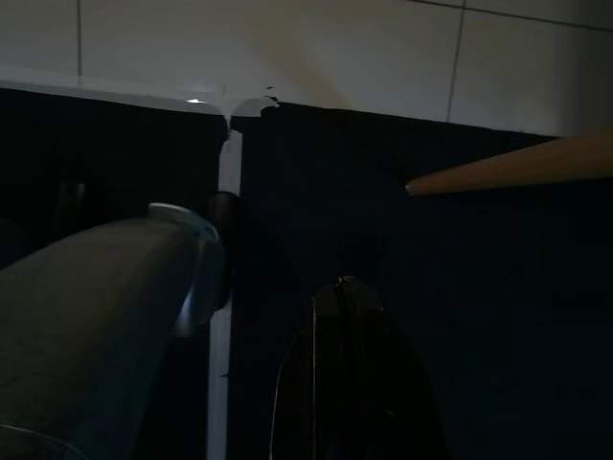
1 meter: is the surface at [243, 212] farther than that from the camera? no
